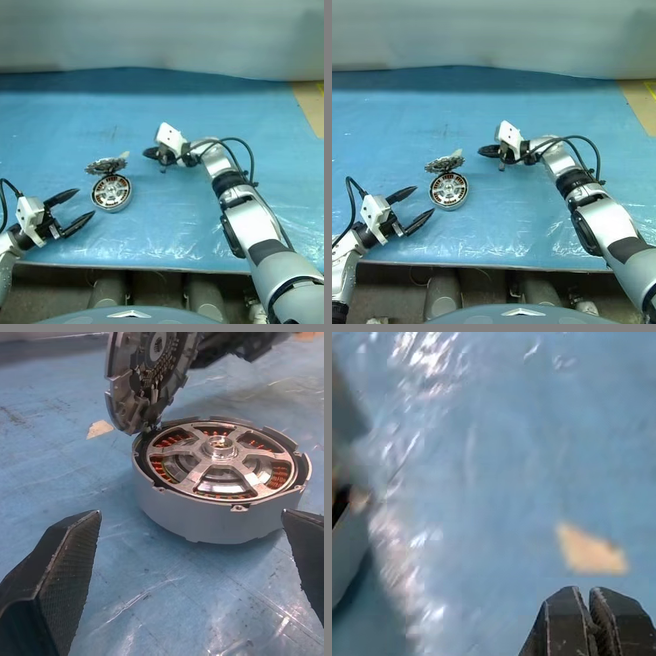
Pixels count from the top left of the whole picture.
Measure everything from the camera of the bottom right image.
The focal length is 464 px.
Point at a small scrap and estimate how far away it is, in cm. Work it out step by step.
Location: (591, 551)
Edges: (556, 539), (627, 572)
Size in pixels = √((627 − 556)² + (572 − 539)²) = 78 px
Actual size ≈ 3.0 cm
Depth = focal length × actual size / size in pixels = 464 × 3.0 / 78 = 17.8 cm
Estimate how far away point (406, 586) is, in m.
0.16
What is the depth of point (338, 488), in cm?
14.3
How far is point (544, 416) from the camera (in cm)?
23.6
